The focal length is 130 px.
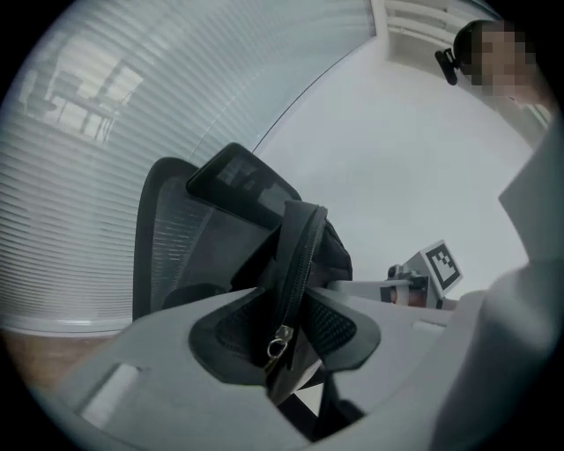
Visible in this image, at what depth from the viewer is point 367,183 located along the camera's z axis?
0.464 m

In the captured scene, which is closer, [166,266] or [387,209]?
[166,266]

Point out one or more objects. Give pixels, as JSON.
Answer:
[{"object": "black bag", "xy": [304, 247]}]

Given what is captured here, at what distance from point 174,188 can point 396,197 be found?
716 millimetres

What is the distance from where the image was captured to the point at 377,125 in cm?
42.3

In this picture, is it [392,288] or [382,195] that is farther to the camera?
[382,195]

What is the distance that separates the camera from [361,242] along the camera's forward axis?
18.36 inches

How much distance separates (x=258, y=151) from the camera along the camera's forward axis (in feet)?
1.425

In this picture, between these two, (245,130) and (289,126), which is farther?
(289,126)

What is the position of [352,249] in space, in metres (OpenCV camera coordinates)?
(0.273, 0.102, 0.483)

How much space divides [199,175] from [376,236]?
0.584 metres

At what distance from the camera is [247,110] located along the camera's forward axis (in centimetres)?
32.6

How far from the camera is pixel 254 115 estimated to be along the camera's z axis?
35.1 cm

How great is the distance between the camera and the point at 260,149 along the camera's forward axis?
435 millimetres

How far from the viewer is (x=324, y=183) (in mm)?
521

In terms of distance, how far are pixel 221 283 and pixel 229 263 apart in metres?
0.060

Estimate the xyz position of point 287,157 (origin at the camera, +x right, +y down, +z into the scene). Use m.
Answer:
(0.020, -0.268, 0.500)

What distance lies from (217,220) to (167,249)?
0.144m
